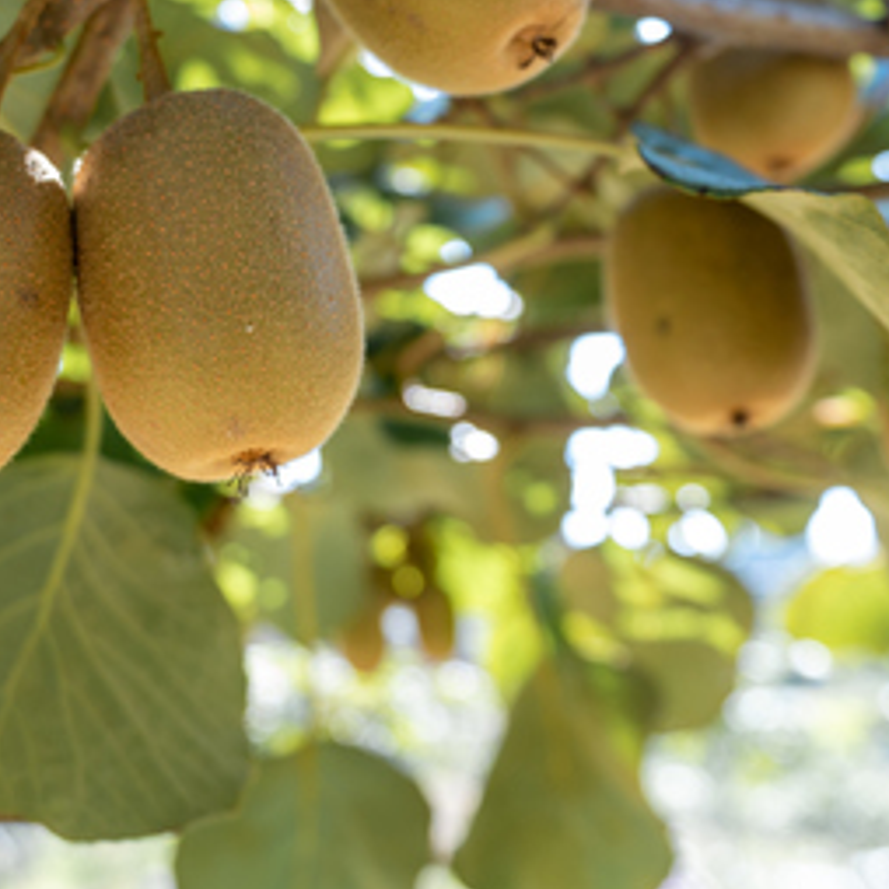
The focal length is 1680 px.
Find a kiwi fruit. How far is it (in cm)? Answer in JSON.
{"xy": [215, 285], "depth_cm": 27.7}
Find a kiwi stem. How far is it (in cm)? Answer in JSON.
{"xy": [470, 138], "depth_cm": 39.4}
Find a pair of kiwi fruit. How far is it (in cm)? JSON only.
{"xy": [1, 278], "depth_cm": 27.7}
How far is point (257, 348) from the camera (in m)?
0.275
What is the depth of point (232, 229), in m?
0.280
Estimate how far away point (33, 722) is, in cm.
40.1
